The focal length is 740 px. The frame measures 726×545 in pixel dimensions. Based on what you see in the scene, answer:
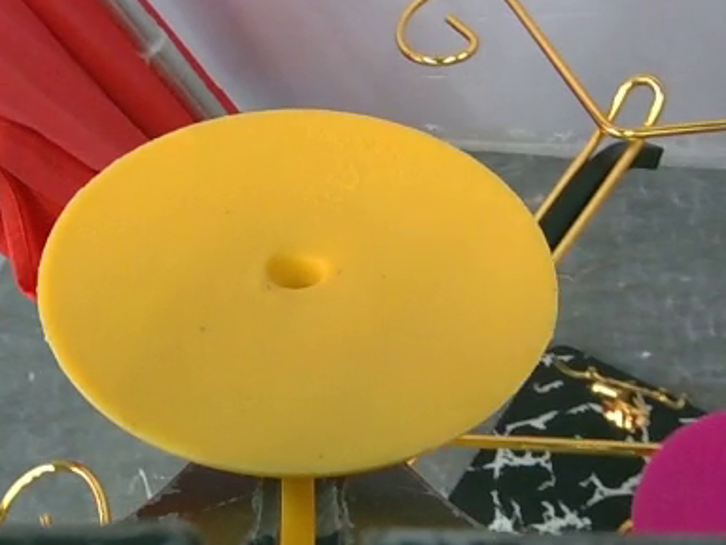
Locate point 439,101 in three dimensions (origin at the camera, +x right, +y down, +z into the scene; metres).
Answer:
(0.064, -0.145, 0.642)

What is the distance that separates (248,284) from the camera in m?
0.108

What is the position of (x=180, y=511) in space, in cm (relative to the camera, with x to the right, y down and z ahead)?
(-2.0, 2.6, 7.8)

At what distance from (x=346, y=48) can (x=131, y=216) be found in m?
0.538

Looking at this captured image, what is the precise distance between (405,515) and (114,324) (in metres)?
0.048

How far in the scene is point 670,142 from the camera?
23.09 inches

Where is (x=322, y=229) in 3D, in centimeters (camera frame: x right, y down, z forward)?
(-0.6, -0.7, 11.6)

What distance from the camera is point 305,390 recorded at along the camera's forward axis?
0.095 meters

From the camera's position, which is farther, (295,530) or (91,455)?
(91,455)

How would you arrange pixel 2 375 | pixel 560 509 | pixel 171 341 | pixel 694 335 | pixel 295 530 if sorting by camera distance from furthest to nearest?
pixel 2 375 → pixel 694 335 → pixel 560 509 → pixel 171 341 → pixel 295 530

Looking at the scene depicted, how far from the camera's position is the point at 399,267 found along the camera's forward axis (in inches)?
4.35

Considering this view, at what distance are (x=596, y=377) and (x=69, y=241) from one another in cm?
46.2

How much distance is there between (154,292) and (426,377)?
0.040 metres

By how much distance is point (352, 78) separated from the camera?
657 millimetres

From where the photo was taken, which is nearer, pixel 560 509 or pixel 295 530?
pixel 295 530

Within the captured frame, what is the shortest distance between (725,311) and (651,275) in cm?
5.6

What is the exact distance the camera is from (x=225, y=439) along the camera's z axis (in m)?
0.087

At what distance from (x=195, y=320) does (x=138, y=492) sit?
59.5 centimetres

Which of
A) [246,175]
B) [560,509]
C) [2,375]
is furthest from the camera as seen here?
[2,375]

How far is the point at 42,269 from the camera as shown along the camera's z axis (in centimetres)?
10.3

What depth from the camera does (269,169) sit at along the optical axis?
0.123m

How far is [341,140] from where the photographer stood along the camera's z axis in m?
0.128

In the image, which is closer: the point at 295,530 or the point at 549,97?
the point at 295,530
